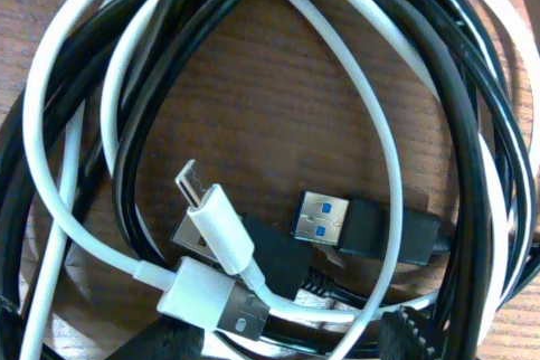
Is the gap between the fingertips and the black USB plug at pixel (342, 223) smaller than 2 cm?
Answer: nope
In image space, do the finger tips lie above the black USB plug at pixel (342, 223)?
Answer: nope
